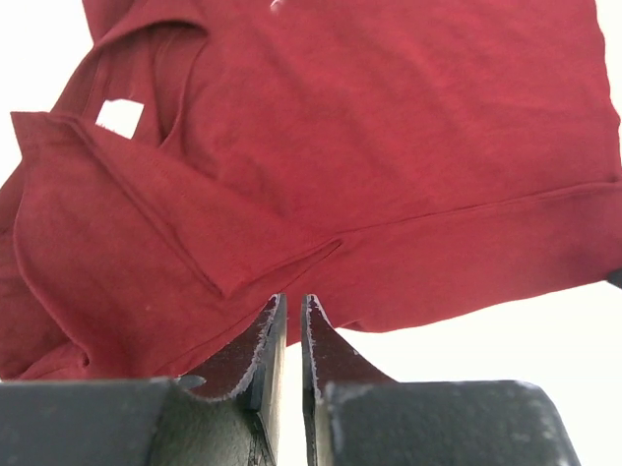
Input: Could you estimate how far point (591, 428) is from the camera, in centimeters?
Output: 37.2
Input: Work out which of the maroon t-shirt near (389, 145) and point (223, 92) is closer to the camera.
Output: point (223, 92)
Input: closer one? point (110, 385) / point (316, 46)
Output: point (110, 385)
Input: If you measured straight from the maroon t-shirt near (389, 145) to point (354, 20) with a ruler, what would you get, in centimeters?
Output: 11.4
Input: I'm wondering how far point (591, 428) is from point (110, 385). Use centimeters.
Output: 48.5
